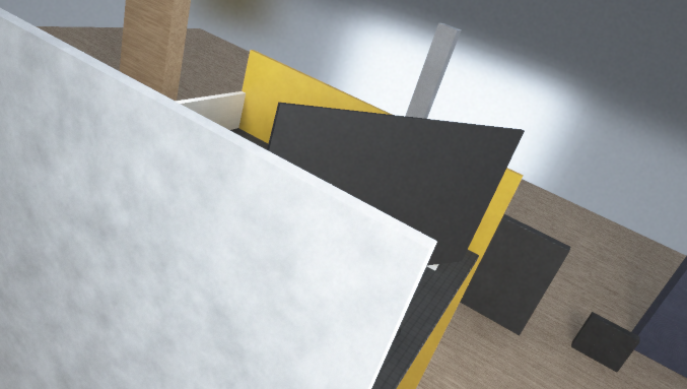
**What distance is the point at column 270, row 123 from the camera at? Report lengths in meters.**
about 1.88 meters

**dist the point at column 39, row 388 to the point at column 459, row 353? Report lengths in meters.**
about 2.08 meters

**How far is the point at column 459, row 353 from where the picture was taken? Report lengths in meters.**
about 2.54 meters

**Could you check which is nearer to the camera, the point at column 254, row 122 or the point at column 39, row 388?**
the point at column 39, row 388

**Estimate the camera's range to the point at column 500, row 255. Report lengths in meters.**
about 2.74 meters

